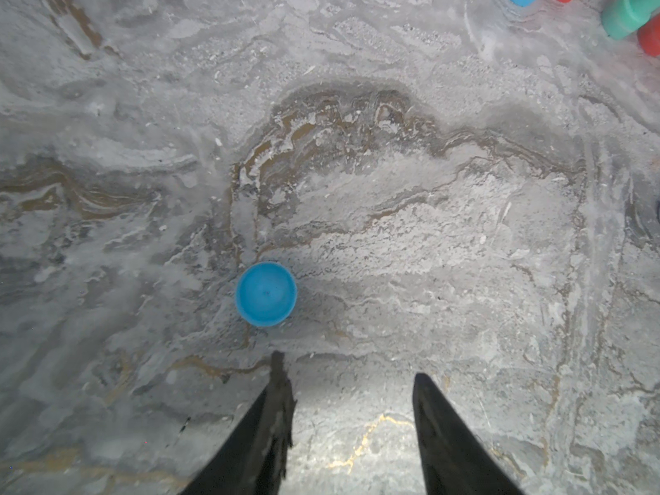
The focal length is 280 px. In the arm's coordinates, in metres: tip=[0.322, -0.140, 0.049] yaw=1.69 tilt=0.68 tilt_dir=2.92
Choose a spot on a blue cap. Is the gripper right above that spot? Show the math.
Blue cap: pixel (265, 294)
Where the gripper would land: (331, 359)
Offset right in the image ≈ -0.031 m
Offset up in the image ≈ 0.030 m
Image right, in the arm's axes = (cos(yaw), sin(yaw)) = (cos(1.69), sin(1.69)) = (-0.119, 0.993)
Image up, in the arm's axes = (-sin(yaw), cos(yaw)) = (-0.993, -0.119)
Move = offset right * image right + offset up * image up = -0.031 * (-0.119, 0.993) + 0.030 * (-0.993, -0.119) = (-0.026, -0.034) m
Target = tip + move = (0.322, -0.140) + (-0.026, -0.034) = (0.296, -0.174) m
Length of the move = sqrt((-0.026)^2 + (-0.034)^2) = 0.043 m
Lined up (within 0.02 m)? 0.043 >= 0.02, so no
